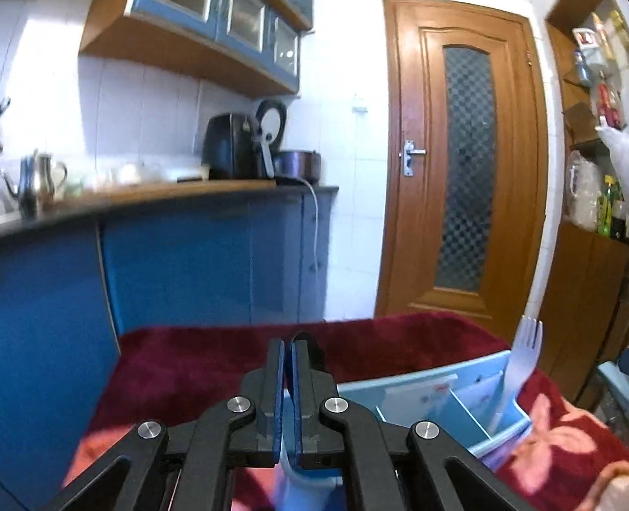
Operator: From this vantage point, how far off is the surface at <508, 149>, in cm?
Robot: The camera is separated from the surface at <508, 149> by 111.9 centimetres.
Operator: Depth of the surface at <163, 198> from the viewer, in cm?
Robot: The surface at <163, 198> lies at roughly 47.2 centimetres from the camera.
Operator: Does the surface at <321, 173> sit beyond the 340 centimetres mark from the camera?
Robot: No
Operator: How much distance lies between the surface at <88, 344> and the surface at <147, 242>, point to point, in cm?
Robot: The distance separating the surface at <88, 344> and the surface at <147, 242> is roughly 21.9 centimetres.
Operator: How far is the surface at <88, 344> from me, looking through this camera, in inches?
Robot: From the lens, the surface at <88, 344> is about 14.1 inches away.
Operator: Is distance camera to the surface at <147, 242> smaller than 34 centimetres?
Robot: No
